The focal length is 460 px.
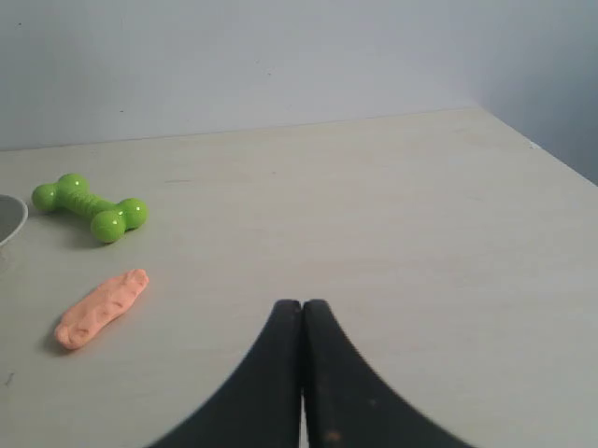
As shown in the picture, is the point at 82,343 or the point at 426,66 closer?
the point at 82,343

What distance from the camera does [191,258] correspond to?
0.43m

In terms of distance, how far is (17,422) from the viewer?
0.30m

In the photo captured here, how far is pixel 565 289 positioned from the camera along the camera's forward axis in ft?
1.25

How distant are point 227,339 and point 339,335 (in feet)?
0.90

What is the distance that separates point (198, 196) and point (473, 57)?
0.45m

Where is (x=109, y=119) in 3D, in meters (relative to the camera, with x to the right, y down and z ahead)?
(-0.263, -0.123, 0.649)

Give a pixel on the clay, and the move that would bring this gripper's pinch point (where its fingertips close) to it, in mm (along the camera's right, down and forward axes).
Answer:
[101,309], offset (-156, 47, 245)

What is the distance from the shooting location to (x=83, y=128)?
65.1 centimetres

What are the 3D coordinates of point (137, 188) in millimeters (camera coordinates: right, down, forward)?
(-190, -22, 551)

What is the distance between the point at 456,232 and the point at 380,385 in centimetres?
40.2

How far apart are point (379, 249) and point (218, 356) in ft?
0.59

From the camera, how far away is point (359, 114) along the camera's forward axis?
69.9 cm

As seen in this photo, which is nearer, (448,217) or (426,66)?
(448,217)

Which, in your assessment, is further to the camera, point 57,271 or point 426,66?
point 426,66

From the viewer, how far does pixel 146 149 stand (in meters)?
0.64

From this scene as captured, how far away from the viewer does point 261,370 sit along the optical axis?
0.08 m

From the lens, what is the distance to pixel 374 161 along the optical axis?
1.928ft
